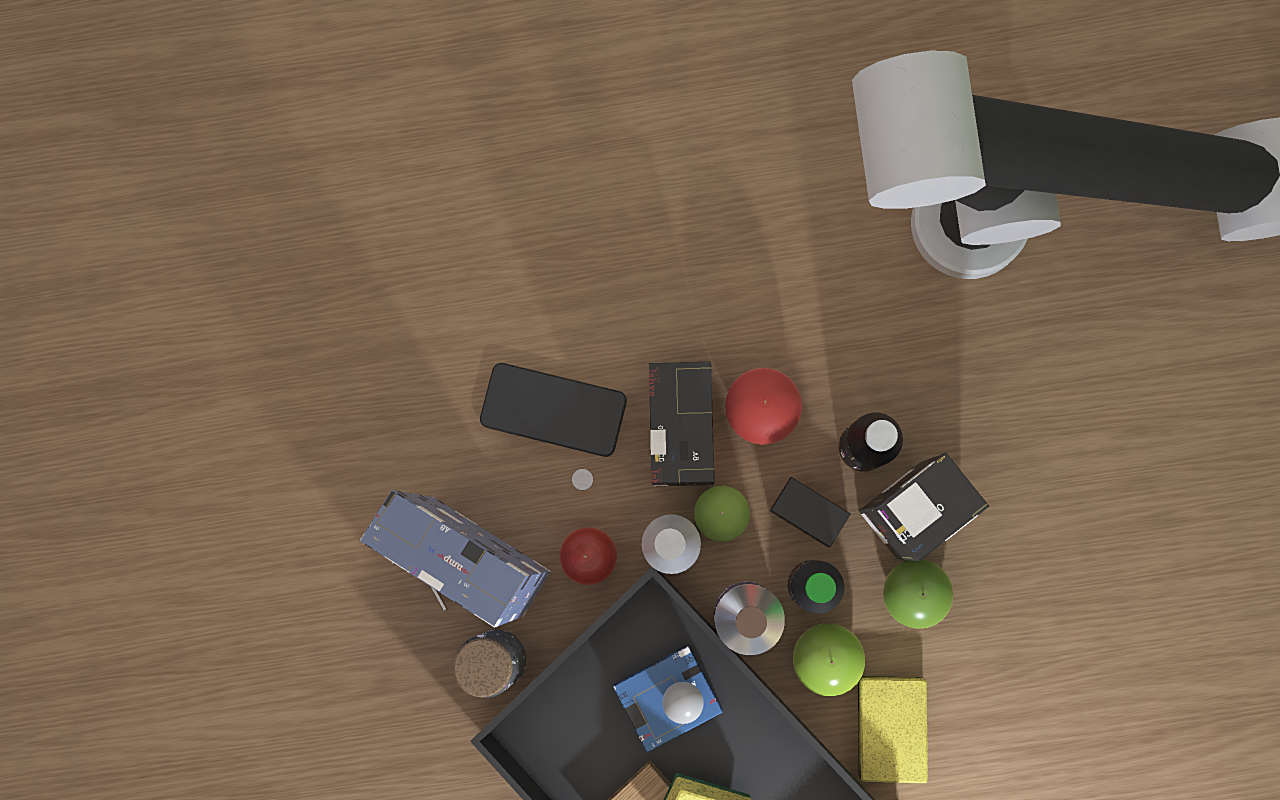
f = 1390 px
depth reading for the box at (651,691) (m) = 1.47
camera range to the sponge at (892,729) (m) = 1.46
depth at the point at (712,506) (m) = 1.46
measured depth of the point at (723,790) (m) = 1.44
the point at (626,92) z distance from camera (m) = 1.57
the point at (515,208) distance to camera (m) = 1.56
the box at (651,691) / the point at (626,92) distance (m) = 0.67
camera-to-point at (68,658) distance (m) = 1.53
